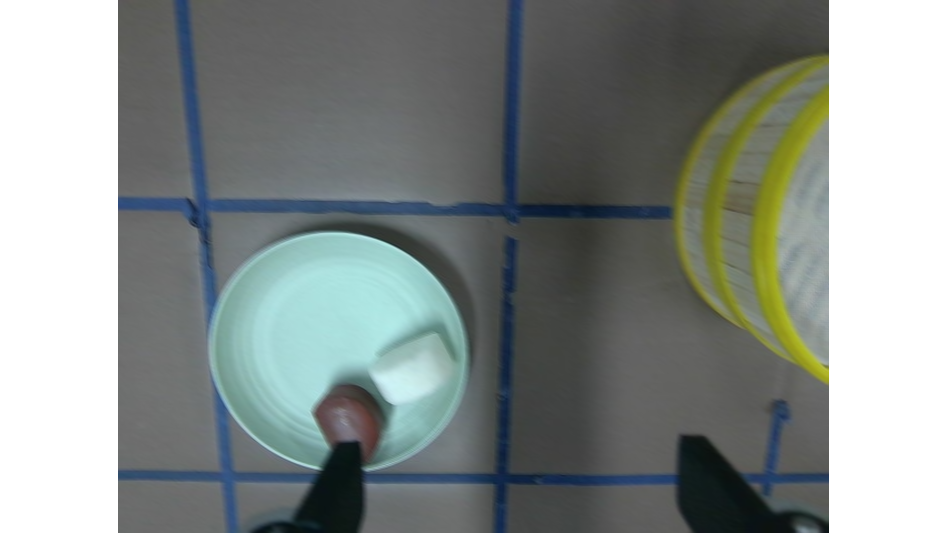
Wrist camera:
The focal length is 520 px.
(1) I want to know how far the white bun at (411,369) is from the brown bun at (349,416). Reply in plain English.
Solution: Measured point to point, the white bun at (411,369) and the brown bun at (349,416) are 6.3 centimetres apart.
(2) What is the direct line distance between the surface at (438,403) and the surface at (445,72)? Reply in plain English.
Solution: The 3D distance between the surface at (438,403) and the surface at (445,72) comes to 25.9 centimetres.
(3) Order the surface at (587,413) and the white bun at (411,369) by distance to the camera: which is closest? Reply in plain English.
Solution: Between the surface at (587,413) and the white bun at (411,369), the lens is nearest to the white bun at (411,369).
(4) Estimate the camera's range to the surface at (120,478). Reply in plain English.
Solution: The camera is separated from the surface at (120,478) by 45.0 centimetres.
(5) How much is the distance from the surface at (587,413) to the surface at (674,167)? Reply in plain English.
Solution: The real-world distance between the surface at (587,413) and the surface at (674,167) is approximately 21.8 centimetres.
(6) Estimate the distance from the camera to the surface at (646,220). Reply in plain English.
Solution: The range from the camera to the surface at (646,220) is 41.0 centimetres.
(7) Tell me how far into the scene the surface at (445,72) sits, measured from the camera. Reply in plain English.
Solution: The depth at the surface at (445,72) is 38.2 centimetres.
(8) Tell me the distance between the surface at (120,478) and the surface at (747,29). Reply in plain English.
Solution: Measured in 3D, the distance from the surface at (120,478) to the surface at (747,29) is 63.2 centimetres.
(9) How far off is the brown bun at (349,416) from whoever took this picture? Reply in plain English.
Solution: The z-distance from the camera to the brown bun at (349,416) is 39.6 centimetres.
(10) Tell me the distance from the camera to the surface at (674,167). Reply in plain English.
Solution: In this image, the depth of the surface at (674,167) is roughly 40.2 centimetres.
